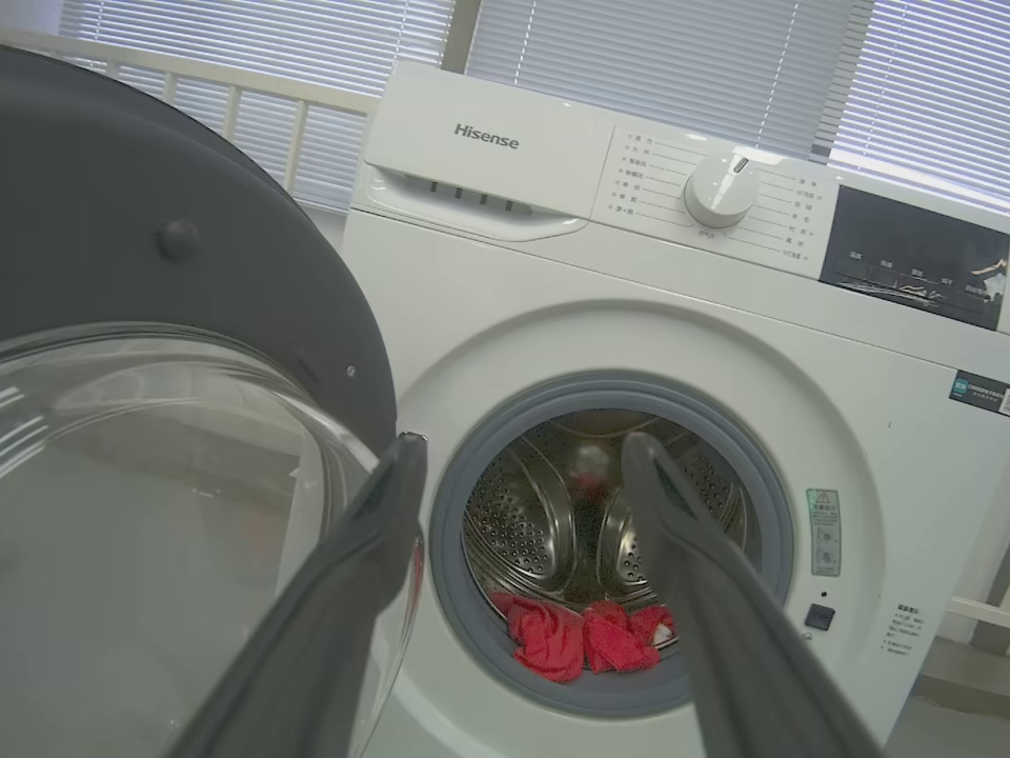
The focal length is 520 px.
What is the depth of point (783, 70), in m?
1.18
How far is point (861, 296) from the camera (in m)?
0.41
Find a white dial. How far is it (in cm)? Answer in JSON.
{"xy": [721, 192], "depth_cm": 40.0}
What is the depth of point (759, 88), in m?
1.20
